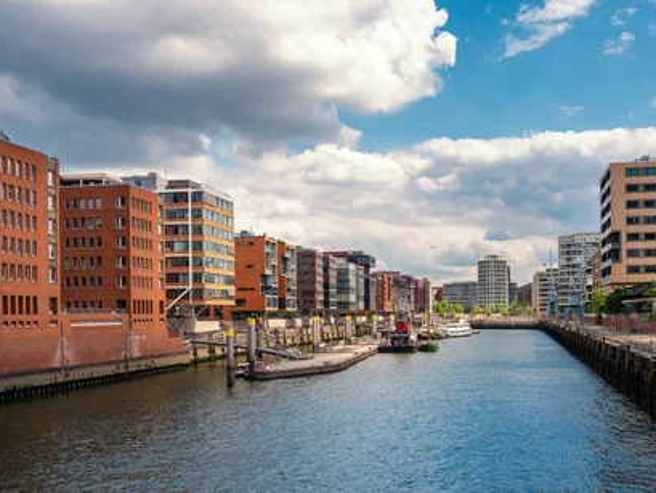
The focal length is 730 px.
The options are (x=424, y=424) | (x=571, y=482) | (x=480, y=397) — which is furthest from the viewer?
(x=480, y=397)

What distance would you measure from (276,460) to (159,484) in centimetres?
837

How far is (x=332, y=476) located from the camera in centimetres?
4408

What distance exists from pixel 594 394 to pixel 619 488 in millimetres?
40685

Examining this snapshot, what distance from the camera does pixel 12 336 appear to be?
3145 inches

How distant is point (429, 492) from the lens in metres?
40.5

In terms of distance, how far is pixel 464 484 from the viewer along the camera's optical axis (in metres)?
41.9

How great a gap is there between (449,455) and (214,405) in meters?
30.5

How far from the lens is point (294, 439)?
55.0m

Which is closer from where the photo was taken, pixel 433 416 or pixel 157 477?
pixel 157 477

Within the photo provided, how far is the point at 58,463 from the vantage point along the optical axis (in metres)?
47.3

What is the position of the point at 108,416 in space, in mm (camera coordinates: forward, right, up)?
(66270, -19247, -14971)

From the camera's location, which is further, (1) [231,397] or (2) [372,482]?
(1) [231,397]

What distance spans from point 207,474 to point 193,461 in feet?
11.9

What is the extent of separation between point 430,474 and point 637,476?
474 inches

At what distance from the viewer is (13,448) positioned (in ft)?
170

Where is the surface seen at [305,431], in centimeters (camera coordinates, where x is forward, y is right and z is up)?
(5813, -172, -1454)

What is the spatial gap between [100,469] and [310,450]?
13.7 metres

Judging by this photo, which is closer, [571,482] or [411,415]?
[571,482]

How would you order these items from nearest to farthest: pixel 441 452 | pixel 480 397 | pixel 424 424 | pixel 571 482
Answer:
pixel 571 482 → pixel 441 452 → pixel 424 424 → pixel 480 397

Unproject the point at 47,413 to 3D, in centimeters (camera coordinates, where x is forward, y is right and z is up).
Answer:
(6805, -2510, -1499)

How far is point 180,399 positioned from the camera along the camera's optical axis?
7832 cm

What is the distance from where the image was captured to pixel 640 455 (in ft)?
152
